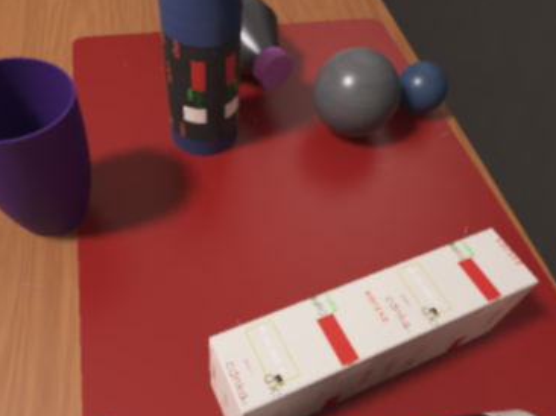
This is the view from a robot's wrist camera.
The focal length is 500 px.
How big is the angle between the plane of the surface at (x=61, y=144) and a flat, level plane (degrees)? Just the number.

89

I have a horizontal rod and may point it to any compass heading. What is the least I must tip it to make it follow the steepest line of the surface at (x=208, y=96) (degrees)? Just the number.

90

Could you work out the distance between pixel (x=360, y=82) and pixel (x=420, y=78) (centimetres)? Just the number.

7

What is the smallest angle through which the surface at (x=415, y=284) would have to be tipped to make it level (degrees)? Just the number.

0

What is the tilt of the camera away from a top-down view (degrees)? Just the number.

40

